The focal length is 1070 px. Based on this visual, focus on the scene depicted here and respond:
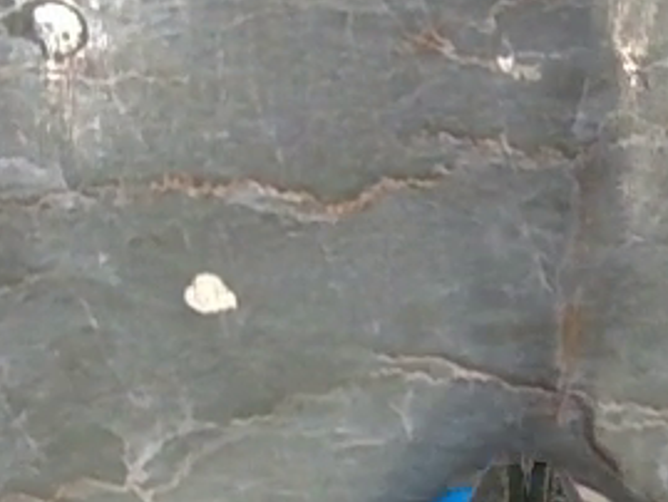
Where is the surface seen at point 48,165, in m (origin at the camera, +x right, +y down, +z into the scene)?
(-0.038, -0.011, 0.159)

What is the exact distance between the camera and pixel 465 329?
0.161m

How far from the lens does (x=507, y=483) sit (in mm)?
136

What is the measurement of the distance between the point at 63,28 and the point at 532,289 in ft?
0.237

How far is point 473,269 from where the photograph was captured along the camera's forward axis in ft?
0.516

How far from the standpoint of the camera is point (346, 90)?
15.1 centimetres

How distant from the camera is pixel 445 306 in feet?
0.525

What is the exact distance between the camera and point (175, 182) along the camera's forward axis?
15.8 cm

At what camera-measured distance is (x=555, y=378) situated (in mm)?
162

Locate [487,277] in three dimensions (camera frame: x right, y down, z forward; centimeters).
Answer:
(2.3, 0.4, 15.8)

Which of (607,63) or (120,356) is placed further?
(120,356)

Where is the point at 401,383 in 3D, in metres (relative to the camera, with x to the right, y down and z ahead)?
(0.011, 0.020, 0.165)

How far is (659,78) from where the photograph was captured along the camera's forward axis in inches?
5.70

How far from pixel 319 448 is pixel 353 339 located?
0.066ft

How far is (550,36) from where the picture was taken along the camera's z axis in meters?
0.145

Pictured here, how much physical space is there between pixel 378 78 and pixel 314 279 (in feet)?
0.102

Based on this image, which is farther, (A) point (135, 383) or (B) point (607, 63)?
(A) point (135, 383)

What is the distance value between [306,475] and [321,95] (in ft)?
0.199

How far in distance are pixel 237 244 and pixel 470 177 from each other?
0.115ft
